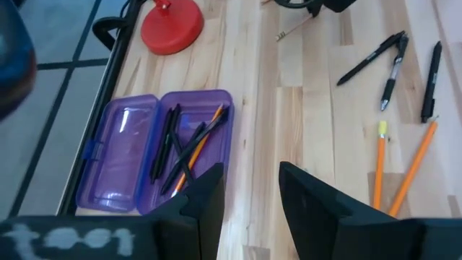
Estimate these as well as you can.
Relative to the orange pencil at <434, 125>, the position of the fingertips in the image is lower.
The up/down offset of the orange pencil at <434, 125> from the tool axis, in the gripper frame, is 4.7 centimeters down.
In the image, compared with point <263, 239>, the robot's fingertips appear higher.
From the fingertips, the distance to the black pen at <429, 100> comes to 36.3 centimeters.
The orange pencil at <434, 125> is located 35.1 centimeters from the end effector's fingertips.
